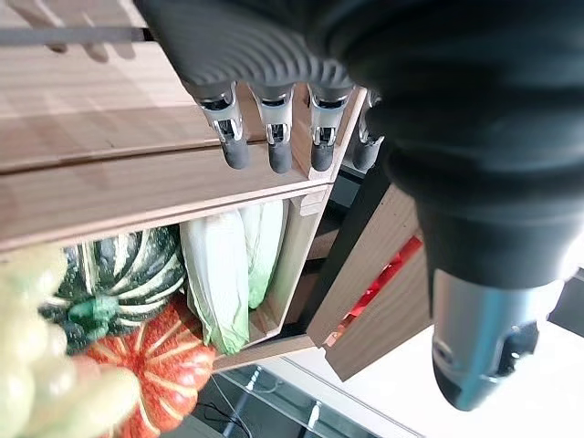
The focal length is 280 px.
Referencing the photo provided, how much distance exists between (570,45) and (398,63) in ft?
0.073

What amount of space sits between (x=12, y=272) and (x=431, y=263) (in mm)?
197

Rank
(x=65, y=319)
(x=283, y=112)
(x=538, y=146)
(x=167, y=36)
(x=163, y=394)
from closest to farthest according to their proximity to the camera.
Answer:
(x=538, y=146)
(x=167, y=36)
(x=283, y=112)
(x=65, y=319)
(x=163, y=394)

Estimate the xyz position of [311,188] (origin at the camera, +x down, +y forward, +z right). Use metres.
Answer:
(-0.042, 0.251, 0.012)

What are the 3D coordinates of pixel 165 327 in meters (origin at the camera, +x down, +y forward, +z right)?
(0.125, 0.391, -0.181)

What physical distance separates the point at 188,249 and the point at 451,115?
286 millimetres

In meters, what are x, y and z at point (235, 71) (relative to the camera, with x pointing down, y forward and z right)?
(-0.046, 0.080, -0.017)

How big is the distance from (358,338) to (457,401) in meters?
0.422

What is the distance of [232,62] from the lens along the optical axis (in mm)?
75

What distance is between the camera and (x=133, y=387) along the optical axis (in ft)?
0.481

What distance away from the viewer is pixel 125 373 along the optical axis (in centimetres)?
14.9

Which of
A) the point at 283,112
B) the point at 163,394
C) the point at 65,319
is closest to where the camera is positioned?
the point at 283,112

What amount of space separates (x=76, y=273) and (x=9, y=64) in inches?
5.77

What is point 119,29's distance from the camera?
0.178 meters

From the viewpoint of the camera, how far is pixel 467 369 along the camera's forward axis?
65mm

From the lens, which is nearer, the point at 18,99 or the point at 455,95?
the point at 455,95

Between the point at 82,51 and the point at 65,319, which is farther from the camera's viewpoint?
the point at 65,319

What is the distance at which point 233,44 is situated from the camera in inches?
2.65

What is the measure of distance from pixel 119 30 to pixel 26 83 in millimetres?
67

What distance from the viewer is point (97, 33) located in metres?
0.174

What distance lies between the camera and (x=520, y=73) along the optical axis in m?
0.038

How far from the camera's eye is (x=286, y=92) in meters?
0.119

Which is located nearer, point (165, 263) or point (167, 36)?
point (167, 36)
